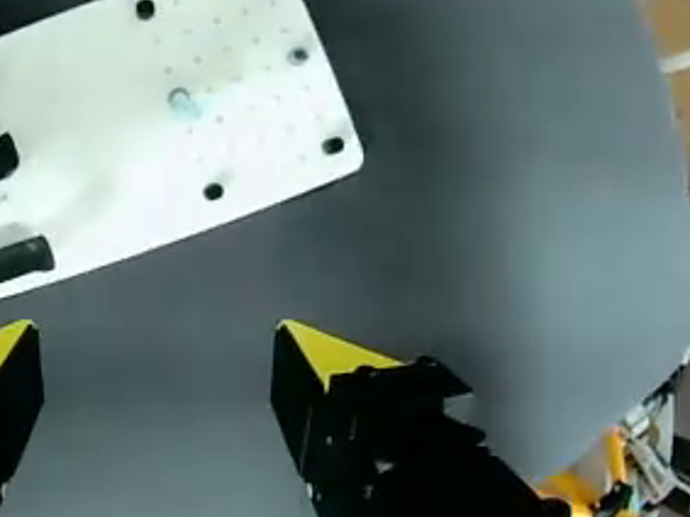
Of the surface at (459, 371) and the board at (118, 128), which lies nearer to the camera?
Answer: board at (118, 128)
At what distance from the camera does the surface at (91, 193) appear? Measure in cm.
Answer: 27.7
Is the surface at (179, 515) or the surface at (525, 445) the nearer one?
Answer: surface at (179, 515)
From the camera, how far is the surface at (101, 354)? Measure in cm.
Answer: 30.0
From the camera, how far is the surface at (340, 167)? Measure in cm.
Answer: 32.6
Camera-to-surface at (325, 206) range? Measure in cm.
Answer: 33.4
